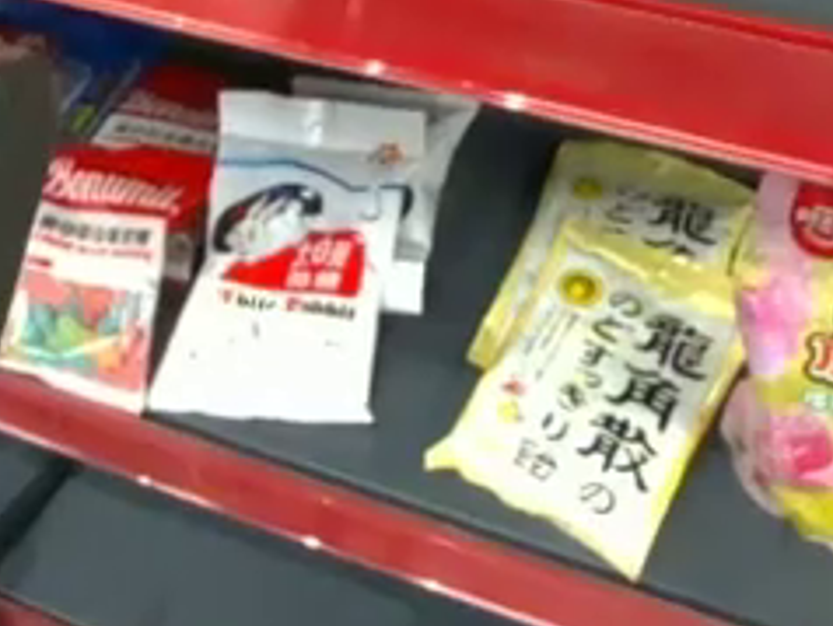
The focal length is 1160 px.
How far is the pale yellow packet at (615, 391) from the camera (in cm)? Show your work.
Real span ≈ 11.8 cm
Edge pixels: (517, 336), (700, 438)
Apparent span = √((700 - 517)² + (438 - 336)²) = 210 px
Distance = focal length · real span / apparent span = 1160 · 11.8 / 210 = 65.2 cm
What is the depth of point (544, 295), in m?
0.708
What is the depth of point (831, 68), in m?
0.290
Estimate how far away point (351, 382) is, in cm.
68.7
